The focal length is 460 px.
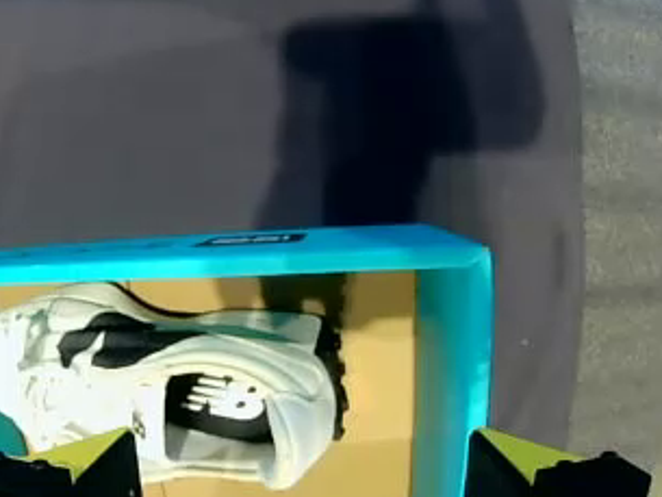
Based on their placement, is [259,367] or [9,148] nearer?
[259,367]

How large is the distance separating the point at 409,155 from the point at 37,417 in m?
0.303

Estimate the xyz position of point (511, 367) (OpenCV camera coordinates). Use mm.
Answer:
(138, 89, 322)

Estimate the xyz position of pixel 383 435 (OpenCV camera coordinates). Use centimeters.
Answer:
(4.1, 14.0, 32.6)

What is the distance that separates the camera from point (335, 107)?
12.07 inches

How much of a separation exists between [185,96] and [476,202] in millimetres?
220

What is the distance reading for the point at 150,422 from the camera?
0.219m

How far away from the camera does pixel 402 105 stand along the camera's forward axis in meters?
0.306

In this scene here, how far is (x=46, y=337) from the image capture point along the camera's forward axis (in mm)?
259

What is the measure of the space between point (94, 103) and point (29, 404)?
0.741 feet

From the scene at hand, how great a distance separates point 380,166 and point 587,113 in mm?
170

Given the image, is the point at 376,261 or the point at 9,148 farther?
the point at 9,148

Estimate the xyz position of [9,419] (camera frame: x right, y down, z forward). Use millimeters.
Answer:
(-289, 154, 320)

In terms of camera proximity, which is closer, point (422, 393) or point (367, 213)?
point (422, 393)

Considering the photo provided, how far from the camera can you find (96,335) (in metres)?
0.258

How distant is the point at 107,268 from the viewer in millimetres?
179

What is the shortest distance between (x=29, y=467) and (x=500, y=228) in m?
0.309

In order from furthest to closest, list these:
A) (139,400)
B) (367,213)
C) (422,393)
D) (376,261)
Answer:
(367,213), (422,393), (139,400), (376,261)

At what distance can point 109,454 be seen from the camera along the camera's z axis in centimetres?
8.4

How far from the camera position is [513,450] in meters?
0.095

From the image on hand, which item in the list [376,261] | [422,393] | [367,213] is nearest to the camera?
[376,261]

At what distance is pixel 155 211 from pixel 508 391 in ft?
0.980

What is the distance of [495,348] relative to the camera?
321 mm
